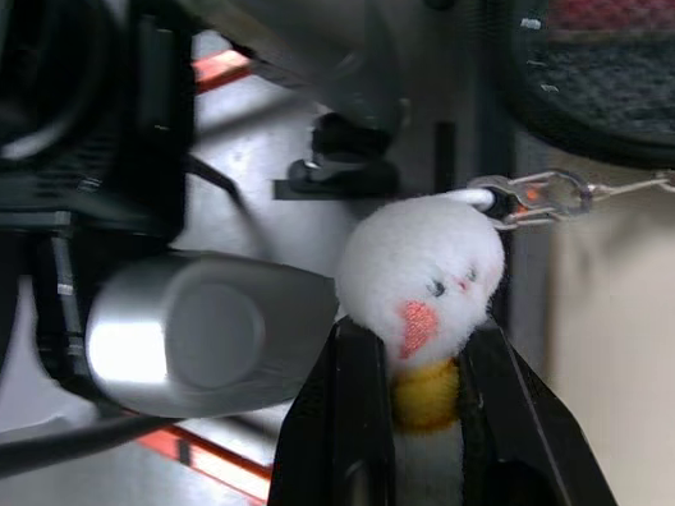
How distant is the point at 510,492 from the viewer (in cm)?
6.1

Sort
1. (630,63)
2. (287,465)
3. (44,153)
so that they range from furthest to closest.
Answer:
(44,153), (630,63), (287,465)

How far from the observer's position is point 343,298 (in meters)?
0.08

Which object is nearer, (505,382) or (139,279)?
(505,382)

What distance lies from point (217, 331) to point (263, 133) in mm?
790

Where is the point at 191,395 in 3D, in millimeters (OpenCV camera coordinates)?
(-72, 71, 250)

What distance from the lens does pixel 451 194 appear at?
10.0 centimetres

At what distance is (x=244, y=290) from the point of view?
0.920 feet

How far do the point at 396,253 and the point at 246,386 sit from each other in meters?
0.22

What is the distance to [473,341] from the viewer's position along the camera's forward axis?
76 millimetres

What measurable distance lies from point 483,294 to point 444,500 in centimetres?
3.2

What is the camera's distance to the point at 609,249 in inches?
5.79

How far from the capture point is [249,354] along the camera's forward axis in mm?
277

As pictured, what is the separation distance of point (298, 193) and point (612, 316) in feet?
2.83

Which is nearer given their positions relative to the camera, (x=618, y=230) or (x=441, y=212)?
(x=441, y=212)

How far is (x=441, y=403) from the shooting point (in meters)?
0.07

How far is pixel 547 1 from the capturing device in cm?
14.2

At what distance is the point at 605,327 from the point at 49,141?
0.728ft

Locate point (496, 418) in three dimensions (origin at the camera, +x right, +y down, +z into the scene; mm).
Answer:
(21, 22, 64)

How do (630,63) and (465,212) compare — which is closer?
(465,212)

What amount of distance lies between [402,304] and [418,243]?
0.033 ft

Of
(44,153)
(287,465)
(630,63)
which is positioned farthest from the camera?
(44,153)

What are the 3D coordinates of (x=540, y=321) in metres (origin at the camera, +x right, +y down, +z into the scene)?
(0.061, 0.021, 0.149)
